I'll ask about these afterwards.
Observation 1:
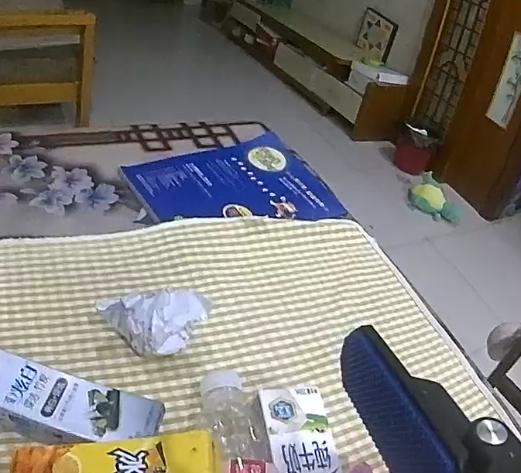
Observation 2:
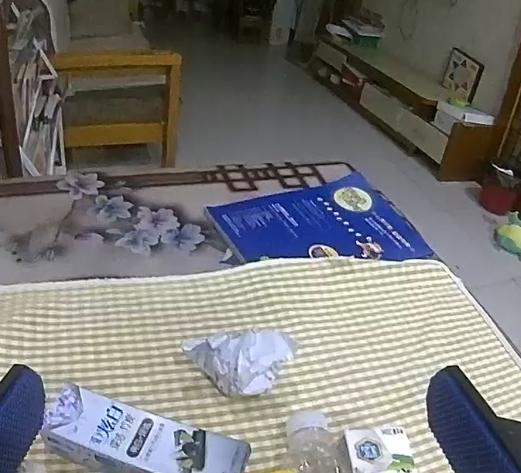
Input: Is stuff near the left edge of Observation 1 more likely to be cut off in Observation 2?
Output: no
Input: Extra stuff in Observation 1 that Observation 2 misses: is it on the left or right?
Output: right
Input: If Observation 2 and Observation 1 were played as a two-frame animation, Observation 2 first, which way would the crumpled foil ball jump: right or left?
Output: left
